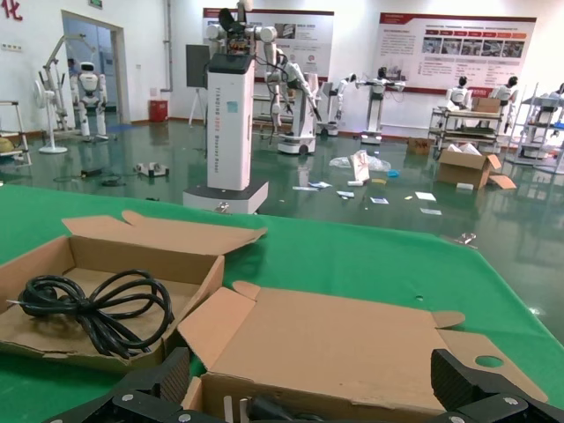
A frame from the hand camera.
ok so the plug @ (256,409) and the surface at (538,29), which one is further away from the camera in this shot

surface at (538,29)

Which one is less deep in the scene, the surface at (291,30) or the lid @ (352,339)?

lid @ (352,339)

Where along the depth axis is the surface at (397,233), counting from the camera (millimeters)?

753

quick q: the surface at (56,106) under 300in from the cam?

Yes.

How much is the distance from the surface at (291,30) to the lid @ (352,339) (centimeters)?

690.2

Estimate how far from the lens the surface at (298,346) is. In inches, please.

14.4

